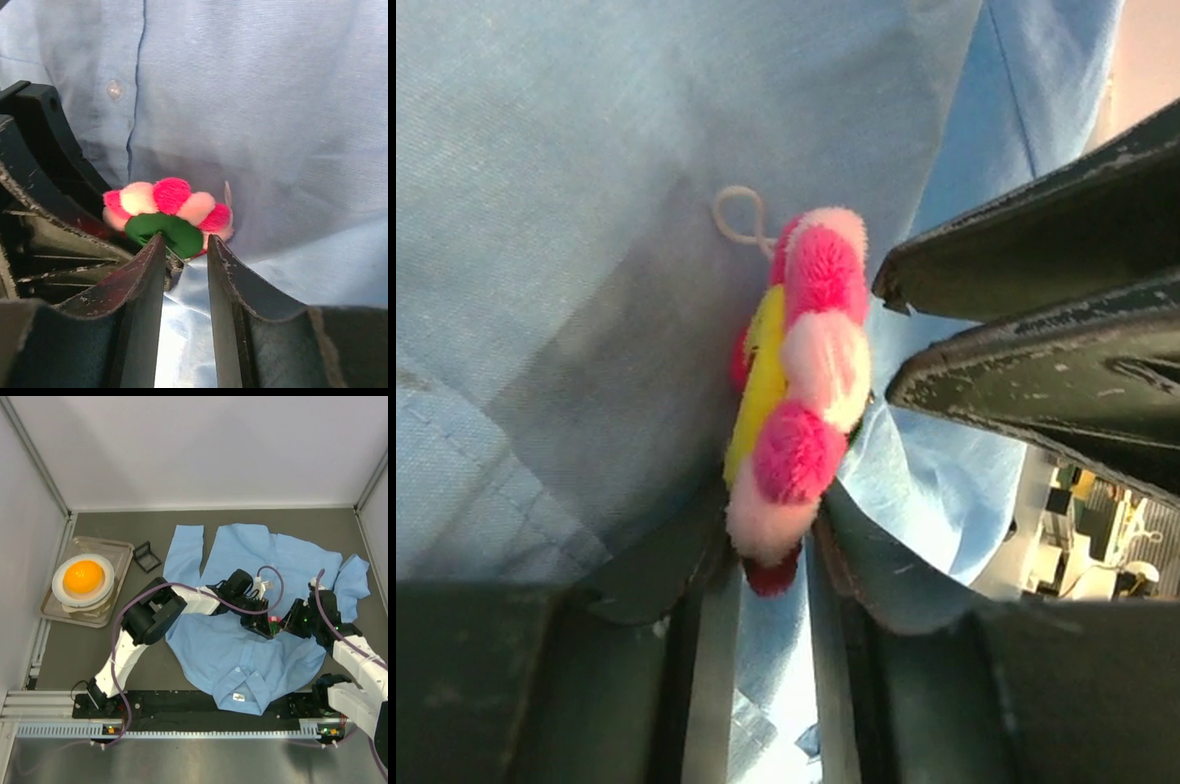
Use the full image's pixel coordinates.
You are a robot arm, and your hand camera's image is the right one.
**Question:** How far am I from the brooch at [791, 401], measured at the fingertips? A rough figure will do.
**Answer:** Around 55 mm

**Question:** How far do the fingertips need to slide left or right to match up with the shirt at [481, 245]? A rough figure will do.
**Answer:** 37 mm to the left

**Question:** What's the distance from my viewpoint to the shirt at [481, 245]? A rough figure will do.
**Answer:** Around 80 mm

